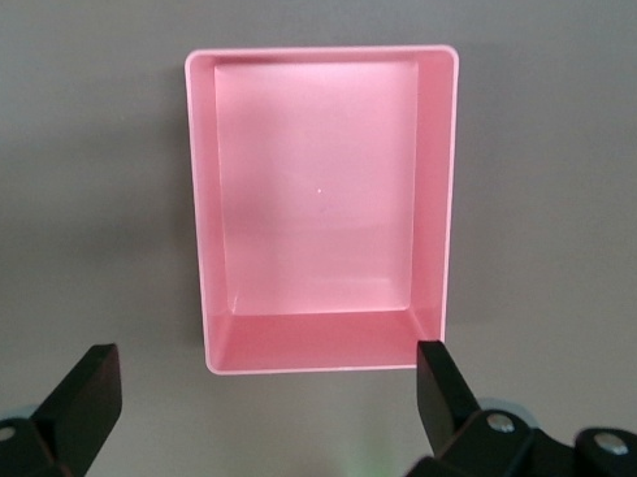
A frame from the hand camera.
* **the pink bin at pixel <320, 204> lateral position vs fingertips:** right: 3.5 cm
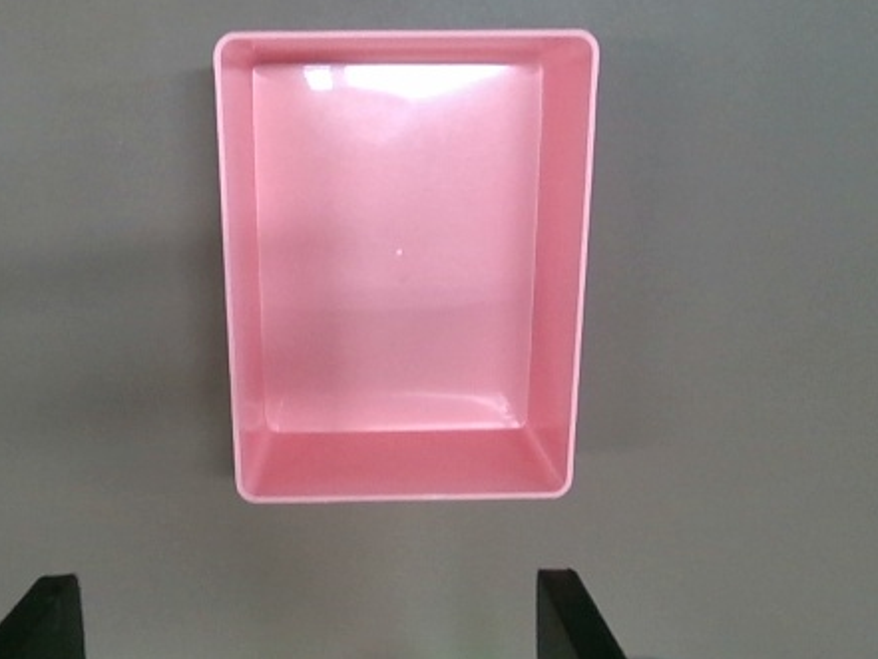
* **the pink bin at pixel <407, 460> lateral position vs fingertips:** right: 5.1 cm
